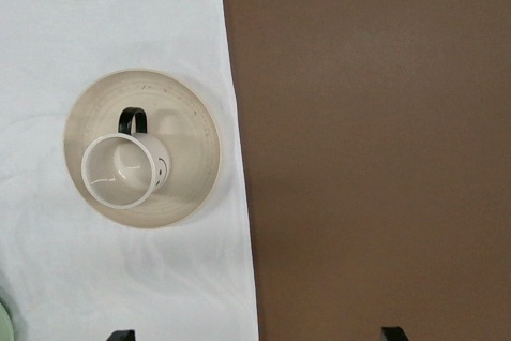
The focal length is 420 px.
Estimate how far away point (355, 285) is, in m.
0.632
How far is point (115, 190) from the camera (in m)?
0.591
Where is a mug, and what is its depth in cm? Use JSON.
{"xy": [125, 164], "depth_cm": 60.6}
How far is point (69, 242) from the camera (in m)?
0.633
